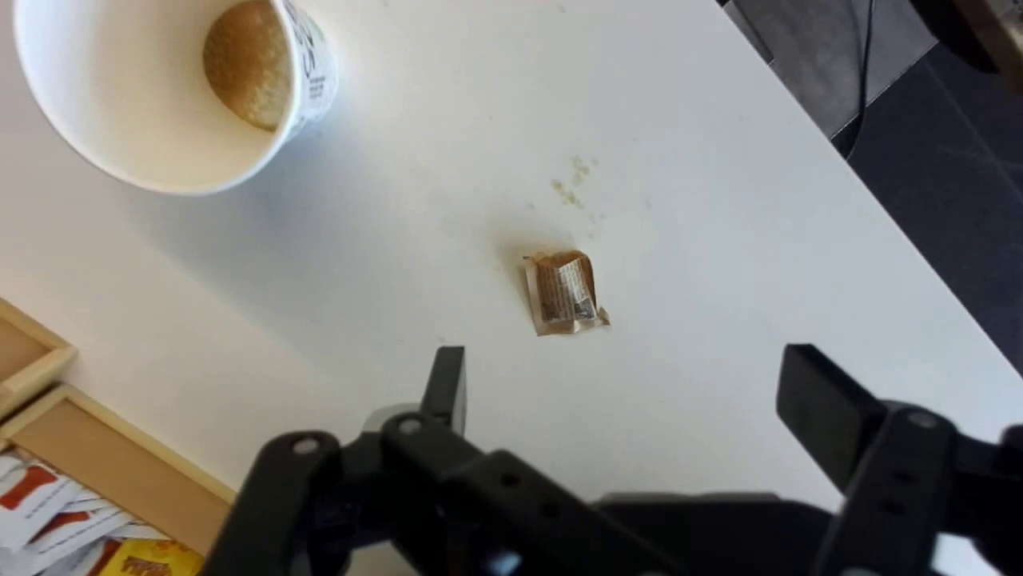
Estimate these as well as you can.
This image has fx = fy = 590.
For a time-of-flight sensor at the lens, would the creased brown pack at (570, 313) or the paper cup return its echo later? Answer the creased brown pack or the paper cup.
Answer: The creased brown pack
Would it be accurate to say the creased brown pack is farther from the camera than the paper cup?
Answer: Yes
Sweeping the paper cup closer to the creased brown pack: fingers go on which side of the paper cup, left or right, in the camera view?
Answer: Left
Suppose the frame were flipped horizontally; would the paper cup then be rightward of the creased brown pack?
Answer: Yes
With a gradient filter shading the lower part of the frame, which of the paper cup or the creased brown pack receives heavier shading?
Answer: The creased brown pack
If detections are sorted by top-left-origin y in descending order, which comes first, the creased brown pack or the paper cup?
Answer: The creased brown pack
